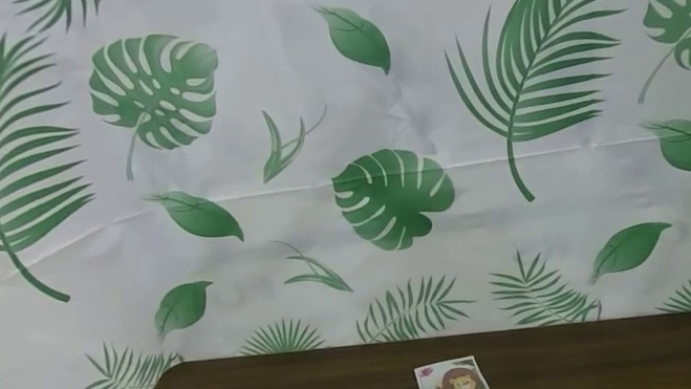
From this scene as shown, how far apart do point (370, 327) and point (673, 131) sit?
1.545 ft

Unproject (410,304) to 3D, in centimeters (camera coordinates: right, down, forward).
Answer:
(8.9, 16.7, 67.1)

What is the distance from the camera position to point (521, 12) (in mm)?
513

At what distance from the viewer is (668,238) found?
59.5cm

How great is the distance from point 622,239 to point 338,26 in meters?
0.446

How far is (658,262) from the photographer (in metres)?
0.611

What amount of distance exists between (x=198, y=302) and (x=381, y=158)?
1.106 feet

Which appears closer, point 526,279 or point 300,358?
point 526,279

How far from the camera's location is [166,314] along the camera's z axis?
27.44 inches

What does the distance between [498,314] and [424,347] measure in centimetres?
11.6

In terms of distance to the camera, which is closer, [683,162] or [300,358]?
[683,162]

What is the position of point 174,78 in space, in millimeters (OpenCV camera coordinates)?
(-182, -137, 578)

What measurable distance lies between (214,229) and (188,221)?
0.033 metres

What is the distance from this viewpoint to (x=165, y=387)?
2.277 feet

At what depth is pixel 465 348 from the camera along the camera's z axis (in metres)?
0.660

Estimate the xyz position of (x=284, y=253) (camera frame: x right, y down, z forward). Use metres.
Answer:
(-0.077, 0.085, 0.658)

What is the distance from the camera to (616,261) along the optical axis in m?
0.615

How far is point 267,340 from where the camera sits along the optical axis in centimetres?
71.3

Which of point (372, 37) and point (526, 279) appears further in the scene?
point (526, 279)

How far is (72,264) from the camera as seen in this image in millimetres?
597

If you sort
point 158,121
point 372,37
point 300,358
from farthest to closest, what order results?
point 300,358 > point 158,121 > point 372,37

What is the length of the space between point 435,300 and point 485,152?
237 mm

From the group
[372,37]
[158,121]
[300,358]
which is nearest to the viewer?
[372,37]
